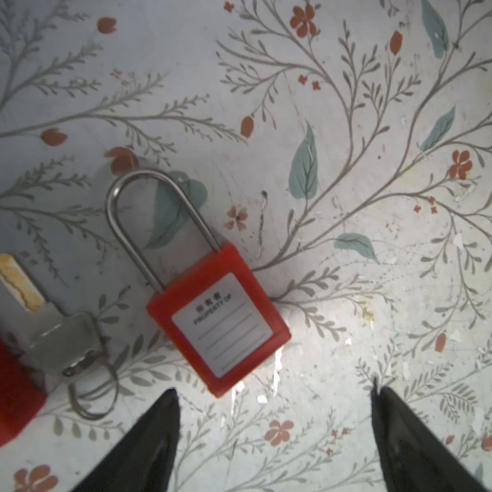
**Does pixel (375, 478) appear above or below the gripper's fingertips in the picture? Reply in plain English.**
In the picture, pixel (375, 478) is below the gripper's fingertips.

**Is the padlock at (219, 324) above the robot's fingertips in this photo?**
Yes.

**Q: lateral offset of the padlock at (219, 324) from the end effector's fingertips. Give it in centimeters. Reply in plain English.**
The lateral move that lines the hand up with the padlock at (219, 324) is 2.1 cm to the left.

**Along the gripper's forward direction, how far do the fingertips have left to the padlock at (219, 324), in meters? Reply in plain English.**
The forward distance from the fingertips along the gripper's pointing direction to the padlock at (219, 324) is 0.021 m.

